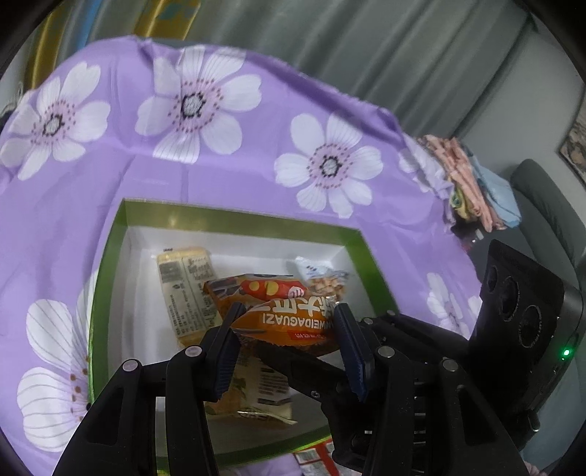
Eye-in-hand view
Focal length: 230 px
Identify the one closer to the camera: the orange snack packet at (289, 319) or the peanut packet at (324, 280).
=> The orange snack packet is the nearer one.
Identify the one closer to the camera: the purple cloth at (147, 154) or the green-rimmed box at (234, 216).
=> The green-rimmed box is the nearer one.
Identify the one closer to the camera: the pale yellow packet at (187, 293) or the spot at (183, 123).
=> The pale yellow packet at (187, 293) is the nearer one.
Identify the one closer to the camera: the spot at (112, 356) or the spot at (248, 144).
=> The spot at (112, 356) is the nearer one.
